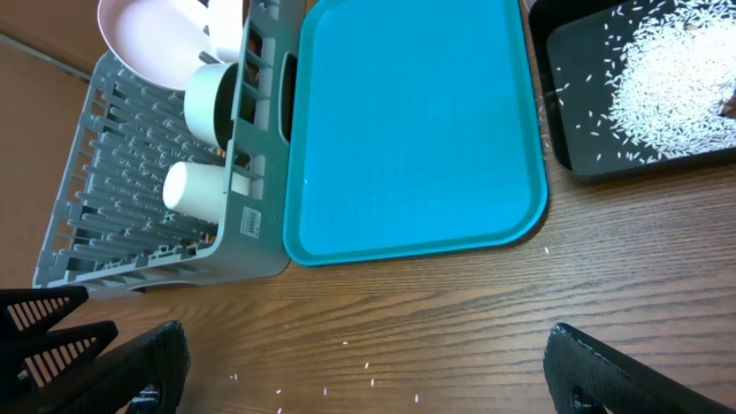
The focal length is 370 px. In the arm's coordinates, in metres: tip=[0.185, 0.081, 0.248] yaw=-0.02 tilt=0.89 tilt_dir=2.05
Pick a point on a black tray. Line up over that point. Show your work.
Black tray: pixel (570, 35)
Going straight down, the gripper lands at: (525, 336)
Offset right in the picture ≈ 0.075 m
Offset up in the picture ≈ 0.275 m
Picture right, in the arm's axes = (cos(yaw), sin(yaw)) = (cos(-0.02), sin(-0.02)) = (1.000, -0.020)
Picture up, in the arm's axes = (-sin(yaw), cos(yaw)) = (0.020, 1.000)
Move = offset right * picture right + offset up * picture up = 0.075 * (1.000, -0.020) + 0.275 * (0.020, 1.000) = (0.081, 0.274) m
Target = tip + move = (0.185, 0.081) + (0.081, 0.274) = (0.266, 0.355) m
Length of the move = sqrt(0.081^2 + 0.274^2) = 0.286 m
Lined up already (within 0.02 m)? 0.286 >= 0.02, so no
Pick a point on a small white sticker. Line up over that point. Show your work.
Small white sticker: pixel (251, 216)
Going straight down, the gripper lands at: (525, 336)
Offset right in the picture ≈ -0.271 m
Offset up in the picture ≈ 0.126 m
Picture right, in the arm's axes = (cos(yaw), sin(yaw)) = (cos(-0.02), sin(-0.02)) = (1.000, -0.020)
Picture up, in the arm's axes = (-sin(yaw), cos(yaw)) = (0.020, 1.000)
Move = offset right * picture right + offset up * picture up = -0.271 * (1.000, -0.020) + 0.126 * (0.020, 1.000) = (-0.268, 0.131) m
Target = tip + move = (0.185, 0.081) + (-0.268, 0.131) = (-0.083, 0.212) m
Length of the move = sqrt((-0.268)^2 + 0.131^2) = 0.298 m
Lined up already (within 0.02 m)? 0.298 >= 0.02, so no
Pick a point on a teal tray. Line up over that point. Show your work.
Teal tray: pixel (418, 182)
Going straight down, the gripper lands at: (525, 336)
Offset right in the picture ≈ -0.091 m
Offset up in the picture ≈ 0.155 m
Picture right, in the arm's axes = (cos(yaw), sin(yaw)) = (cos(-0.02), sin(-0.02)) = (1.000, -0.020)
Picture up, in the arm's axes = (-sin(yaw), cos(yaw)) = (0.020, 1.000)
Move = offset right * picture right + offset up * picture up = -0.091 * (1.000, -0.020) + 0.155 * (0.020, 1.000) = (-0.088, 0.157) m
Target = tip + move = (0.185, 0.081) + (-0.088, 0.157) = (0.097, 0.238) m
Length of the move = sqrt((-0.088)^2 + 0.157^2) = 0.180 m
Lined up already (within 0.02 m)? 0.180 >= 0.02, so no
